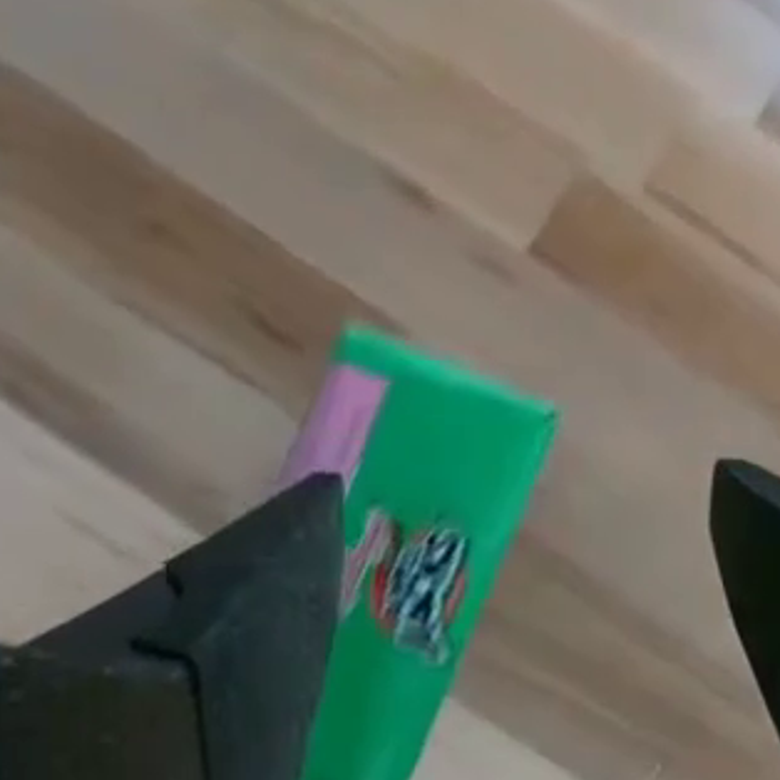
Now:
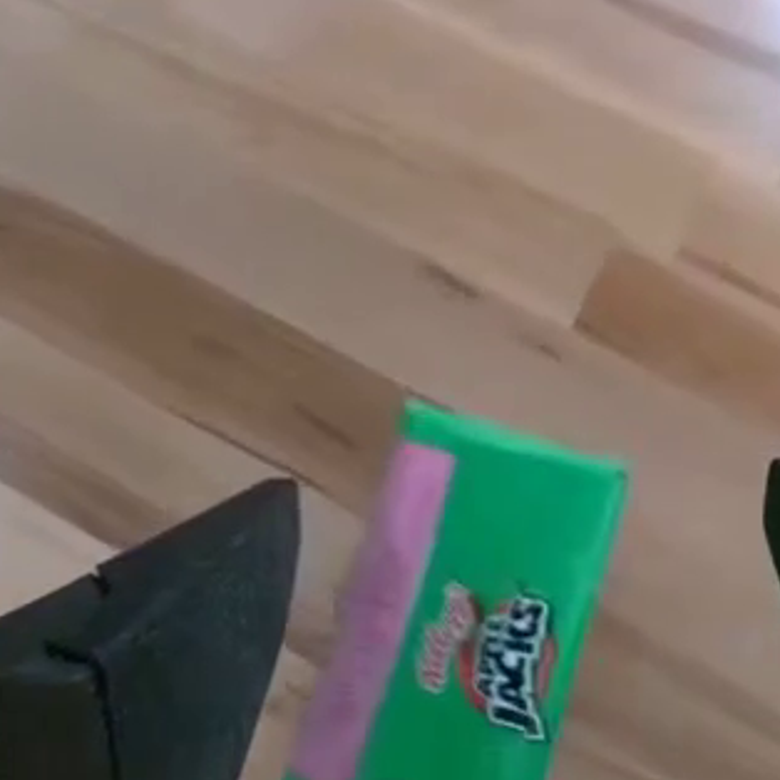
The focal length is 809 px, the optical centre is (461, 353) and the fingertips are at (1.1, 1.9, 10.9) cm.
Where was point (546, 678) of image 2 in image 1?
[455, 608]
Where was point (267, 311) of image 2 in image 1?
[216, 201]
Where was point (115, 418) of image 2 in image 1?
[49, 295]
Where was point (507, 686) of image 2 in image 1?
[415, 613]
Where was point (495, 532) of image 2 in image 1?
[422, 462]
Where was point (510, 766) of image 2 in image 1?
[409, 690]
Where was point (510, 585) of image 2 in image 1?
[431, 514]
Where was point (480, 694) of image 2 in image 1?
[388, 618]
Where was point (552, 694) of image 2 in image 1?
[459, 622]
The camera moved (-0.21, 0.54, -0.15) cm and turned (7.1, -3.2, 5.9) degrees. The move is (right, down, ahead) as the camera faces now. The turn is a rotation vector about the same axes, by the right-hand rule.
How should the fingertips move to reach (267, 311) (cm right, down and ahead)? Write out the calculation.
In image 1: (216, 201)
Lens distortion: small
With the camera's turn undone = (216, 201) rotated by (-7.1, 3.2, -5.9) degrees = (259, 327)
Disparity in y = 327 - 311 = 16 px
Pixels from centre = 327 - 353 = -26 px
Depth = (focal length * move down - pixels from centre * move ahead) / disparity = (809 * 0.54 - (-26) * (-0.15)) / 16 = (436.86 - 3.9) / 16 = 432.96 / 16 = 27.1 cm
Right of the camera = (x - centre x) * depth / focal length = (267 - 461) * 27.1 / 809 = -6.5 cm
Down from the camera = (y - centre y) * depth / focal length = (311 - 353) * 27.1 / 809 = -1.4 cm
From the fingertips = (right, down, depth) - fingertips = (-6.5, -1.4, 27.1) - (1.1, 1.9, 10.9) = (-7.6, -3.3, 16.2) cm
Between the fingers? no
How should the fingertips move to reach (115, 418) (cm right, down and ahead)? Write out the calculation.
In image 1: (49, 295)
Lens distortion: small
With the camera's turn undone = (49, 295) rotated by (-7.1, 3.2, -5.9) degrees = (105, 435)
Disparity in y = 435 - 418 = 17 px
Pixels from centre = 435 - 353 = 82 px
Depth = (focal length * move down - pixels from centre * move ahead) / disparity = (809 * 0.54 - 82 * (-0.15)) / 17 = (436.86 - (-12.3)) / 17 = 449.16 / 17 = 26.4 cm
Right of the camera = (x - centre x) * depth / focal length = (115 - 461) * 26.4 / 809 = -11.3 cm
Down from the camera = (y - centre y) * depth / focal length = (418 - 353) * 26.4 / 809 = 2.1 cm
From the fingertips = (right, down, depth) - fingertips = (-11.3, 2.1, 26.4) - (1.1, 1.9, 10.9) = (-12.4, 0.2, 15.5) cm
Between the fingers? no
